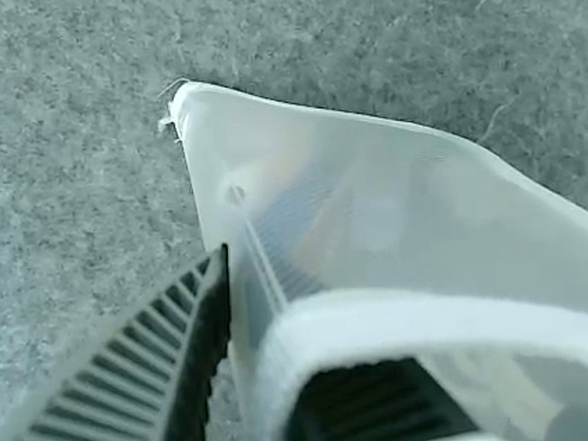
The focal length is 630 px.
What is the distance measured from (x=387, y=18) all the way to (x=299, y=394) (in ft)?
0.769

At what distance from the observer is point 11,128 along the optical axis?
0.268 meters

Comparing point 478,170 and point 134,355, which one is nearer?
point 134,355

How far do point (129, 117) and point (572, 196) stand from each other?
21.0 cm

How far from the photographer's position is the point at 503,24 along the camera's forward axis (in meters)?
0.297

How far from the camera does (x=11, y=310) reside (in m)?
0.269

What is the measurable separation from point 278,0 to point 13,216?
15.0cm

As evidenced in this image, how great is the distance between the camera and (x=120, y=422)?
3.37 inches

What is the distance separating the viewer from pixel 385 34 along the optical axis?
0.289 m

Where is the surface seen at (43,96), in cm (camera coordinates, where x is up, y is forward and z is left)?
(5.3, 27.0, 10.7)

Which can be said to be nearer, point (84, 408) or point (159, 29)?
point (84, 408)

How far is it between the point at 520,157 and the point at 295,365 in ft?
0.780

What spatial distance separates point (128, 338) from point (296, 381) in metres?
0.028

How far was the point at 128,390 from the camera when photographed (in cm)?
9.1

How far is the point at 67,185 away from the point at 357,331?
20.8 cm

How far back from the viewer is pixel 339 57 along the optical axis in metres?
0.287

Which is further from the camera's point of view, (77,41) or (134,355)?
(77,41)

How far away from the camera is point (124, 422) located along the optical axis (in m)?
0.086

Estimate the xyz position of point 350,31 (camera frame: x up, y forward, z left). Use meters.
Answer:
(0.087, 0.287, -0.026)

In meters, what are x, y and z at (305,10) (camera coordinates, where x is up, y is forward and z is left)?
(0.096, 0.285, -0.005)

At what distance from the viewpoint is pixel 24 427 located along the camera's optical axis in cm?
8.3
